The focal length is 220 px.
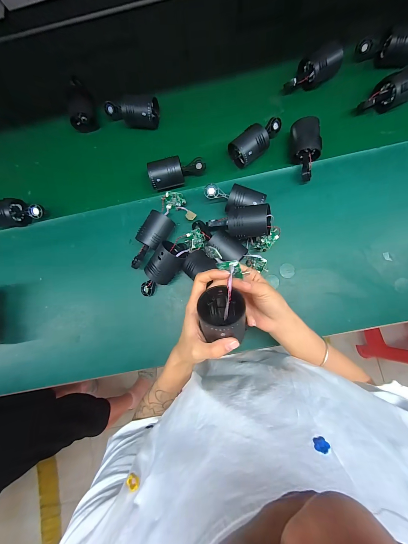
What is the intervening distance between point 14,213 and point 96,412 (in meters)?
0.67

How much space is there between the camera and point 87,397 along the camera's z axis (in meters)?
0.73

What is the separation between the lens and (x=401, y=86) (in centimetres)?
42.6

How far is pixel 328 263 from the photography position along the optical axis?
434mm

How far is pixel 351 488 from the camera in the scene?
168 mm

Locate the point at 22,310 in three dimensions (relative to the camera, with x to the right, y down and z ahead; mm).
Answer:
(-382, 81, 463)

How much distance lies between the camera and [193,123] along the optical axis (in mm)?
963

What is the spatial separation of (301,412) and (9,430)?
671 millimetres

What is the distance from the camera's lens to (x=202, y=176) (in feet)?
1.59

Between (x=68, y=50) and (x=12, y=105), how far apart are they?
0.27 metres

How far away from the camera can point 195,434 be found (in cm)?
23.3

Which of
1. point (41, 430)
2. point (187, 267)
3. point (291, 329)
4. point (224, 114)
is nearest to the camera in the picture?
point (291, 329)

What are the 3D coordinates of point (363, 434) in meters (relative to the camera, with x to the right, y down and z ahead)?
(0.147, 0.149, 0.203)

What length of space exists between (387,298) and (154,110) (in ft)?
2.02

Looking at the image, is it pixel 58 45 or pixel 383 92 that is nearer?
pixel 383 92

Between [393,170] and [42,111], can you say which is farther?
[42,111]

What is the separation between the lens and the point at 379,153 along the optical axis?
1.489 feet

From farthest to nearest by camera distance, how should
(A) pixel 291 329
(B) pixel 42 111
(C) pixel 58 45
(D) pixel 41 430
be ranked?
(B) pixel 42 111 → (C) pixel 58 45 → (D) pixel 41 430 → (A) pixel 291 329

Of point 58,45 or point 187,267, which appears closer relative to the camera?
point 187,267

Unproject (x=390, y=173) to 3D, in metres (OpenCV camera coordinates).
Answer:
(0.384, -0.203, 0.453)

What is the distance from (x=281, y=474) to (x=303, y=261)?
342 mm

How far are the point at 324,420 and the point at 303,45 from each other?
1.08m

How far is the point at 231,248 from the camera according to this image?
1.283 ft
